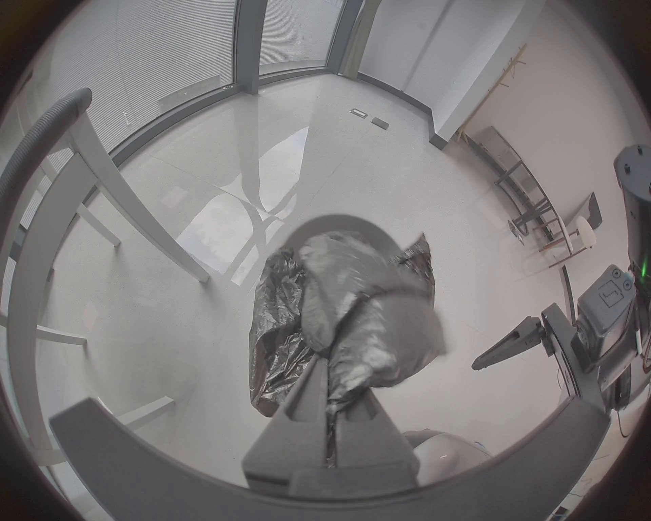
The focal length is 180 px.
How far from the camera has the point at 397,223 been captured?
0.64m

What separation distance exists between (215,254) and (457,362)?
86.8cm

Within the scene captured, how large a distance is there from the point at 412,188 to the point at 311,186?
50.3 centimetres

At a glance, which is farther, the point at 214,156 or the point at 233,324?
the point at 214,156

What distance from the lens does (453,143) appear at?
138.1 cm

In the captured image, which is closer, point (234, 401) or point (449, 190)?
point (234, 401)

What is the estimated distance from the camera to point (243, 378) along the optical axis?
336 millimetres

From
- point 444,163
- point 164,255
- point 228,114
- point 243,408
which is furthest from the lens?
point 444,163

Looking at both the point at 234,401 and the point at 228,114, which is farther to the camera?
the point at 228,114

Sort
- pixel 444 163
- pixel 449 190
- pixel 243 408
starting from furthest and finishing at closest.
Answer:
1. pixel 444 163
2. pixel 449 190
3. pixel 243 408

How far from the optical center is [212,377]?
317 mm

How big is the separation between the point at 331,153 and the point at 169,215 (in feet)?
2.25

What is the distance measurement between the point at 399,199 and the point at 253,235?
1.975ft

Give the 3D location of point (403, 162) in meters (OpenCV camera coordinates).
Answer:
(0.432, -0.550, 0.844)

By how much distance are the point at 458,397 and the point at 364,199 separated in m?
0.82

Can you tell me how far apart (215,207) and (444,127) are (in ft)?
5.48

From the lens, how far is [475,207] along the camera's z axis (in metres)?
0.92

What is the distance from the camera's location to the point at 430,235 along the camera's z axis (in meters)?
0.67

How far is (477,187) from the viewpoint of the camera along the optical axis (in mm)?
1082

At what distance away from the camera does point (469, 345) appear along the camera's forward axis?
20.52 inches

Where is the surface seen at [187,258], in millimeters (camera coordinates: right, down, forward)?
(-287, -6, 310)

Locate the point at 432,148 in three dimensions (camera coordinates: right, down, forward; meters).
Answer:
(0.830, -0.879, 1.086)

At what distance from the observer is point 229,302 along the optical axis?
40.0 cm
